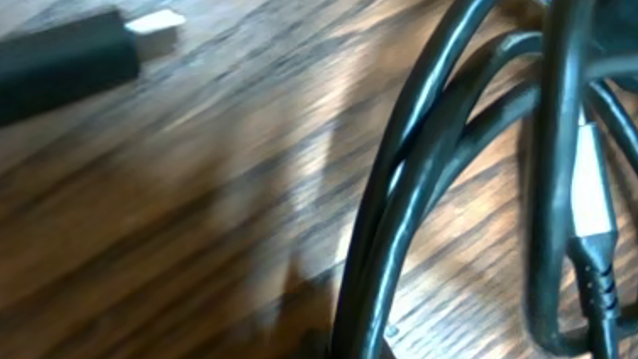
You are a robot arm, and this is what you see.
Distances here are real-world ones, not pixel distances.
I want to know how far the spot at (139, 144) is from the spot at (281, 239). Tell me briefly.

Somewhere around 1.1 inches.

Taking depth into account, what's the distance between the spot at (368, 153) and the spot at (268, 226)? Tell me briefly.

Best guess: 0.9 inches.

Find the depth of the spot at (139, 144). Answer in a sentence.

That's 3.4 inches.

Could you work out the distance between the spot at (242, 215) and the spot at (209, 107)? Answer in a sentence.

It's about 0.7 inches.

If I'm looking through this camera, how far away is the spot at (368, 153)? Tell me briefly.

Looks like 3.9 inches.

